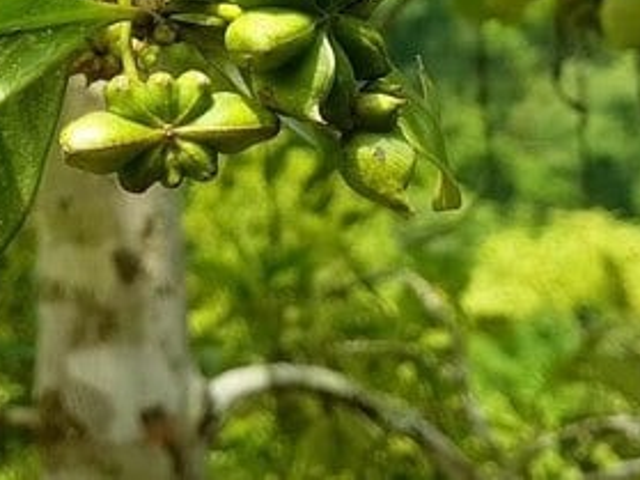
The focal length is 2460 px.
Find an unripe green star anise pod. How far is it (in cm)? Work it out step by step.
Position in the image: (164, 129)
Endpoints: (63, 143), (276, 118)
Size in the image = √((276 - 63)² + (143 - 118)²) = 214 px
Actual size ≈ 3.0 cm
Depth = focal length × actual size / size in the image = 2460 × 3.0 / 214 = 34.5 cm
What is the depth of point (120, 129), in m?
0.343
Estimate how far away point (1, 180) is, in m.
0.380
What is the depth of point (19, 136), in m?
0.379
